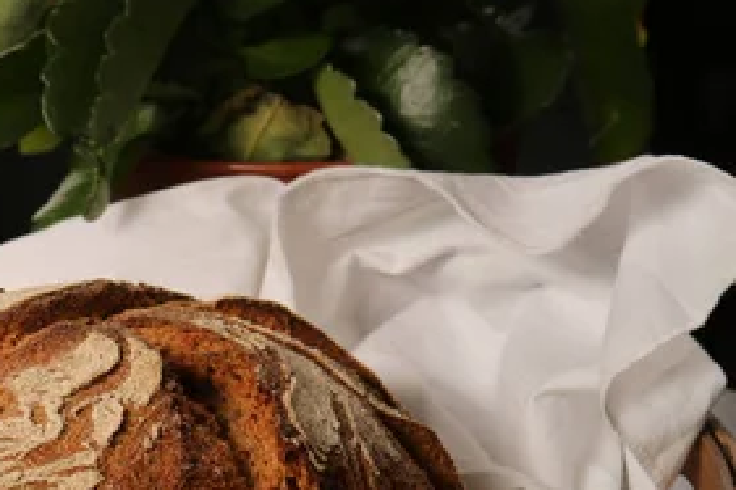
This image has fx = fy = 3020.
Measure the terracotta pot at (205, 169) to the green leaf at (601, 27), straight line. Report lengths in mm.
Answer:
166
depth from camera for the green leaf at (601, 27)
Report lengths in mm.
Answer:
1179
